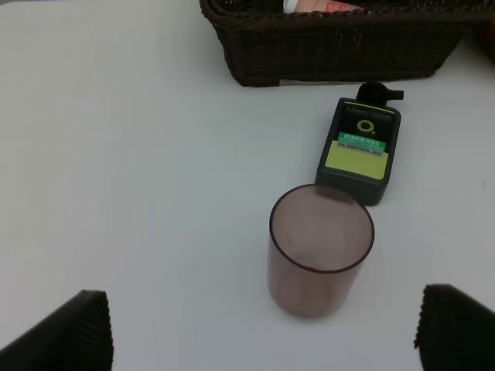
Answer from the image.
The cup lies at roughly 0.36 metres from the camera.
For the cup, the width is 0.06 metres.
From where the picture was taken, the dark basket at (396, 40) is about 0.49 metres away.
